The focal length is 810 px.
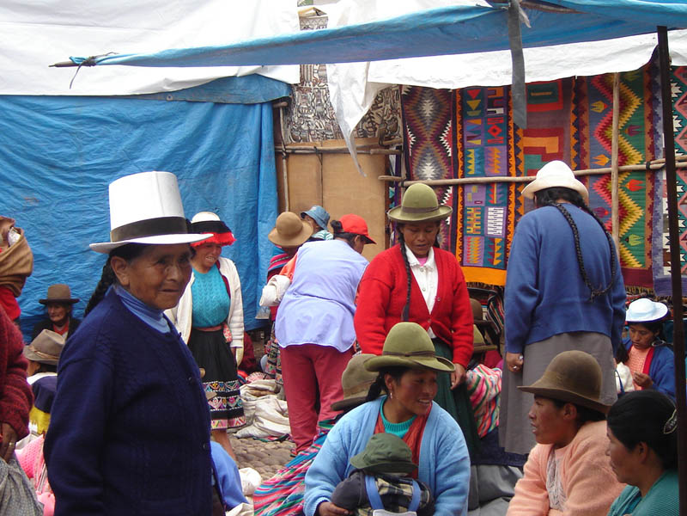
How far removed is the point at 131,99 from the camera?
305 inches

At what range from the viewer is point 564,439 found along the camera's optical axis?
313cm

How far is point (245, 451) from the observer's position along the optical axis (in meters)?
6.39

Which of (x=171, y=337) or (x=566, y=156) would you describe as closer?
(x=171, y=337)

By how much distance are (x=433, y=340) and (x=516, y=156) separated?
2.71 meters

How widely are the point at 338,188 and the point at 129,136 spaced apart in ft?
6.85

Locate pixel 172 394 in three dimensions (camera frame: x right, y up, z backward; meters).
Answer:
(-0.50, -0.40, -2.38)

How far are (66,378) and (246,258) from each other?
5.92m

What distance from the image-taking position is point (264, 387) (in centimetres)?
745

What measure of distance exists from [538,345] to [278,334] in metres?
2.09

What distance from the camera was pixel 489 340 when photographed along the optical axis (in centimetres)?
557

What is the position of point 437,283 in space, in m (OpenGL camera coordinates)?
(0.51, -0.14, -4.42)

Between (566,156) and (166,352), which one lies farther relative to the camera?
(566,156)

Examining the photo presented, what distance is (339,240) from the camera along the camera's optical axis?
5.84 m

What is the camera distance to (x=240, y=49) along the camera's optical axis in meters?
3.20

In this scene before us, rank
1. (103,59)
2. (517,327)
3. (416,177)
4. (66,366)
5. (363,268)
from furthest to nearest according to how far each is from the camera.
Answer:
(416,177)
(363,268)
(517,327)
(103,59)
(66,366)

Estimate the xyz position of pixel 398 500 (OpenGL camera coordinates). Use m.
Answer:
(0.20, -0.91, -3.04)

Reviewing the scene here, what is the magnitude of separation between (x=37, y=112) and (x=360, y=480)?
5.69 meters

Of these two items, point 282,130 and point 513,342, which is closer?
point 513,342

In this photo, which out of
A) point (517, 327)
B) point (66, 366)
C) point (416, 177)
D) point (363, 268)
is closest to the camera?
point (66, 366)

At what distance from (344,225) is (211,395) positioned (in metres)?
1.66

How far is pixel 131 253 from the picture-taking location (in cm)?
250

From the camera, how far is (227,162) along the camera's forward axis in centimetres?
811
